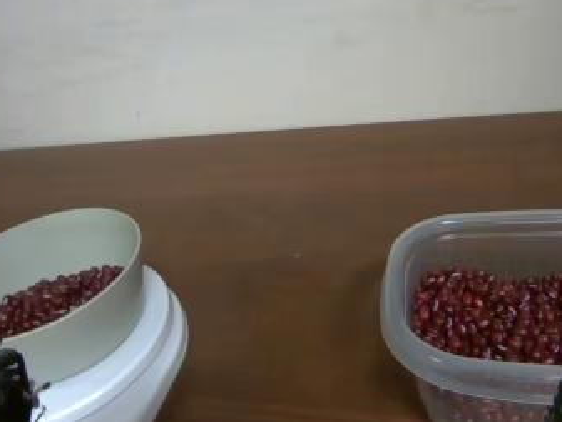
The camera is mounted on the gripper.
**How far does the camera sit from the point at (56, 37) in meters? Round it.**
0.65 m

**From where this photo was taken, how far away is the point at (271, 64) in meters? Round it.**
0.61 m

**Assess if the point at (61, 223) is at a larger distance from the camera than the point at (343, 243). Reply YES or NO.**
NO

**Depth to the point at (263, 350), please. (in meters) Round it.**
0.35 m

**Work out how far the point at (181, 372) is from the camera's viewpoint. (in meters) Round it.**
0.34 m

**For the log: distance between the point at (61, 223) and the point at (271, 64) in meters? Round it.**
0.33 m

